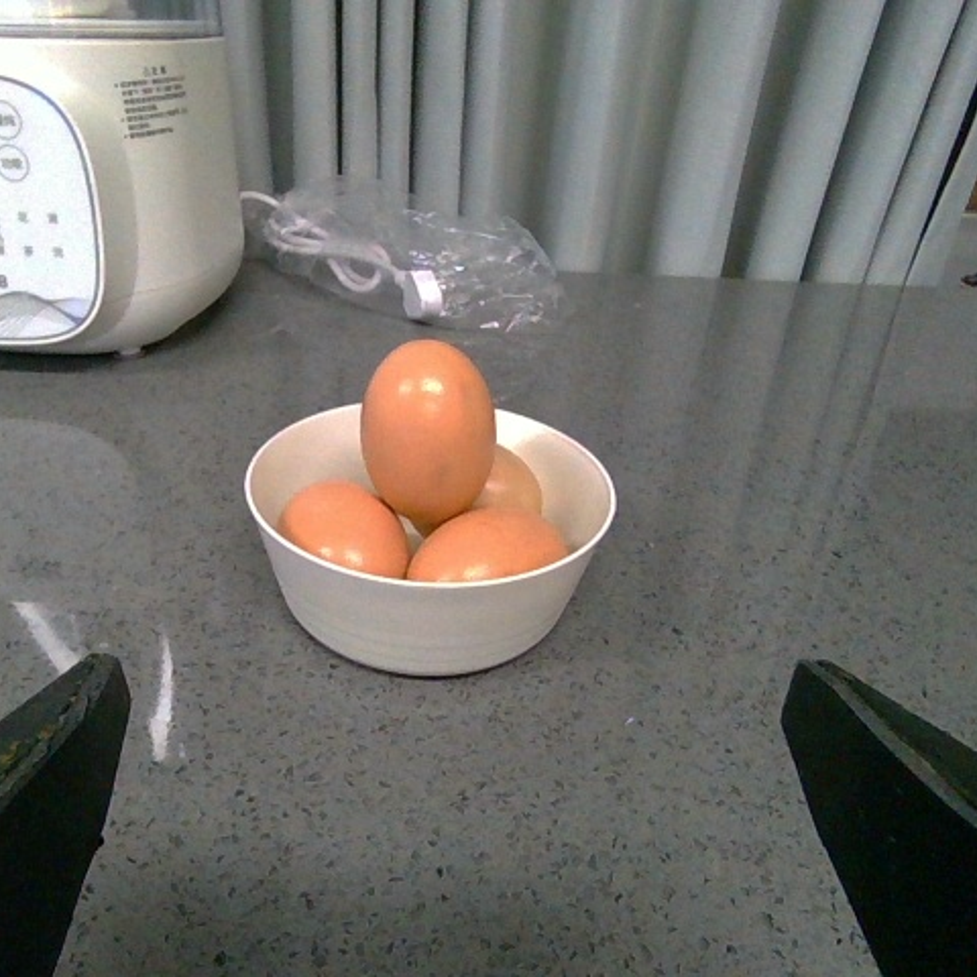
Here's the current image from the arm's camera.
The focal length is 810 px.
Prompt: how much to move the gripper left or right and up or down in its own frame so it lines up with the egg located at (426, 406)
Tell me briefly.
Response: Move 1 cm right and 3 cm down.

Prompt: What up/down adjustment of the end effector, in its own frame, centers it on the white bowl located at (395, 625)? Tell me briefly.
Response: Shift 8 cm down.

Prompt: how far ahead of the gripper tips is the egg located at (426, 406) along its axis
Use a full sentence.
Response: The axial distance from the jaws to the egg located at (426, 406) is 15 cm.

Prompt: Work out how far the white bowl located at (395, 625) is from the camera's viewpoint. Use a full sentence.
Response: The image puts the white bowl at a depth of 23 cm.

